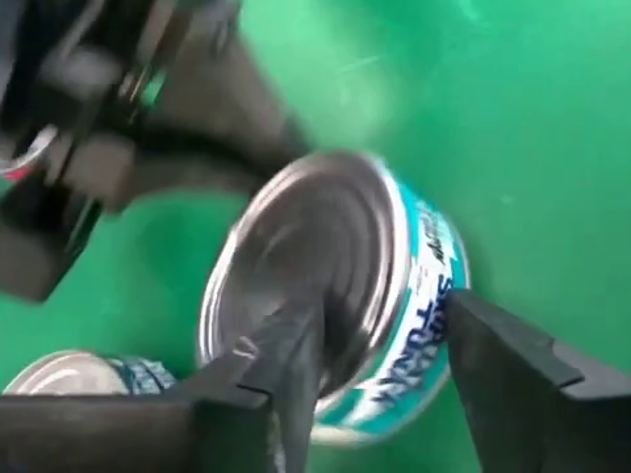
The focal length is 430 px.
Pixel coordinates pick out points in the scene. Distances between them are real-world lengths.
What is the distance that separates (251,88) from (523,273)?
104 millimetres

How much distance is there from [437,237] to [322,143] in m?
0.089

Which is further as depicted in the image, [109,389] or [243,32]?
[243,32]

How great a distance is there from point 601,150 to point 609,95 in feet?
0.069

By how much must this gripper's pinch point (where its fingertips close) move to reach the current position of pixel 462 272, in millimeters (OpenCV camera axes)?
(22, -7, 12)

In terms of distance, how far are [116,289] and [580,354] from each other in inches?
8.28

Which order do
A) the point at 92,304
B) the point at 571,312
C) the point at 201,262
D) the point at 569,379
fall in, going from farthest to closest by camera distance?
the point at 92,304, the point at 201,262, the point at 571,312, the point at 569,379

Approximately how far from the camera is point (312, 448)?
0.489 ft

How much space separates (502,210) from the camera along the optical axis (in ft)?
0.468

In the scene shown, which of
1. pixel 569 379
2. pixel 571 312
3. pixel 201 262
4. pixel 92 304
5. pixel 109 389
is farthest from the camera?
pixel 92 304

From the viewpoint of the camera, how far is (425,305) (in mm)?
101

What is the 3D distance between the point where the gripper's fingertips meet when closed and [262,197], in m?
0.056

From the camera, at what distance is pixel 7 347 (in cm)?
24.9

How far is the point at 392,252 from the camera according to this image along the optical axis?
10.2 centimetres

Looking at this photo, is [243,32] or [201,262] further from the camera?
[243,32]

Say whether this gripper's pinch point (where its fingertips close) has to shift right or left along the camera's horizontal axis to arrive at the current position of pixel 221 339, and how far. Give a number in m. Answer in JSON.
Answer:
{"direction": "left", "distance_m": 0.047}

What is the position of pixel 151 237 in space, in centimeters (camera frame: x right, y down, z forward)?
(-8.1, 0.0, 22.1)

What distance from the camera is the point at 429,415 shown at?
5.31 inches

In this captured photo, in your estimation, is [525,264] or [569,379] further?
[525,264]

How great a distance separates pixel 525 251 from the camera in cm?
13.5

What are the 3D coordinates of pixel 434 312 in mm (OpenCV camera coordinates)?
(29, 19, 103)

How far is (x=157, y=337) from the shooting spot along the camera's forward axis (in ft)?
0.655

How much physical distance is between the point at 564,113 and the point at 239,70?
111 mm

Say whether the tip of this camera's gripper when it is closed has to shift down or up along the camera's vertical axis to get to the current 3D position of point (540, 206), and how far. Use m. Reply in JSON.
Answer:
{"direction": "up", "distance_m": 0.028}

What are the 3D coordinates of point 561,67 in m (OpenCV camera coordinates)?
(0.090, -0.062, 0.147)

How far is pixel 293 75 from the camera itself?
0.681 ft
